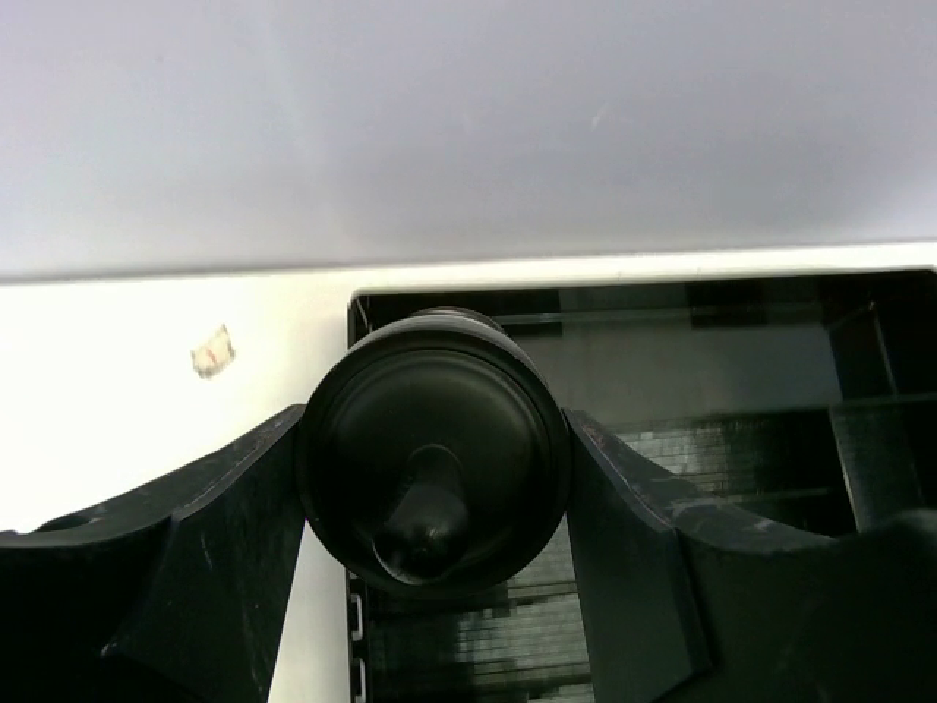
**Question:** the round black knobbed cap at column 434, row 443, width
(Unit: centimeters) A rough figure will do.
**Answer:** ~6 centimeters

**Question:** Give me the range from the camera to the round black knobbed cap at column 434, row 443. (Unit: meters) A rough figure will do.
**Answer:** ~0.12 meters

